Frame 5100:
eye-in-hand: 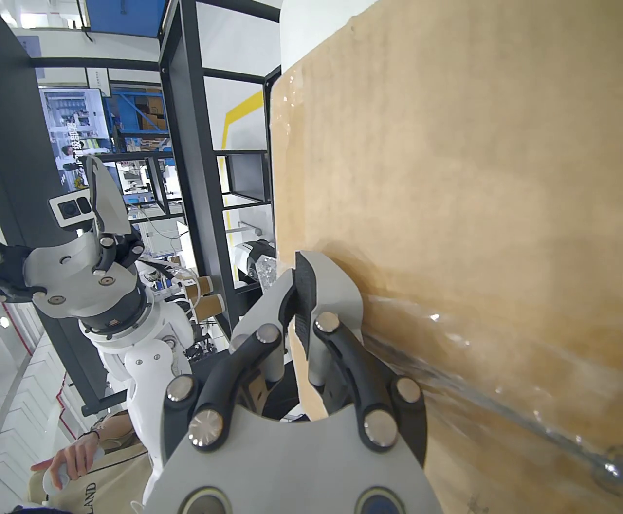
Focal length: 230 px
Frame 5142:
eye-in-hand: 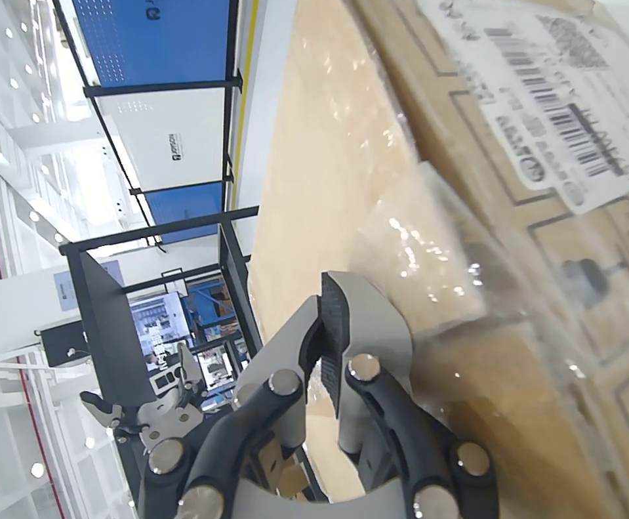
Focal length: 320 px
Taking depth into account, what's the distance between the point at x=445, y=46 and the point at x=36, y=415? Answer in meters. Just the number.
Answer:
5.544
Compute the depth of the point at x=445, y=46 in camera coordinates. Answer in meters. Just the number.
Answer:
0.076
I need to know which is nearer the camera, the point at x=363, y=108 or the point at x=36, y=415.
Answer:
point at x=363, y=108
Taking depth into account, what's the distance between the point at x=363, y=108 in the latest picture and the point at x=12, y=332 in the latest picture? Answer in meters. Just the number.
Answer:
3.944
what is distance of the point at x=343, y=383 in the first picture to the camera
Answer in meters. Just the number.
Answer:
0.071
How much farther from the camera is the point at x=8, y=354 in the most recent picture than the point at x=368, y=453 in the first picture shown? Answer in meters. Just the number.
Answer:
2.787
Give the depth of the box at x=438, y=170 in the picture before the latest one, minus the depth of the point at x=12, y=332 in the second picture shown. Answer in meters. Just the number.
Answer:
-2.794
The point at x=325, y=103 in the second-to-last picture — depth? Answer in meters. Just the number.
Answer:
0.095
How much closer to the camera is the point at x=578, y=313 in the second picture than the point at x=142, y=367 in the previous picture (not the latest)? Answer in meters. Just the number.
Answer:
0.185
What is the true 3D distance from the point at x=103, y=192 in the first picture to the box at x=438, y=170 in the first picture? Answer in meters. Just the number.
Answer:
0.211
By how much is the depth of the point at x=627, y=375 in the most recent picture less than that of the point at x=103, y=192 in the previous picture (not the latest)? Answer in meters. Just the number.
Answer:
0.107
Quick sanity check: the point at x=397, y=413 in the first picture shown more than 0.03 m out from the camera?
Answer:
yes
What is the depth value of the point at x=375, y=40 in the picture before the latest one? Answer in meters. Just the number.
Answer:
0.072
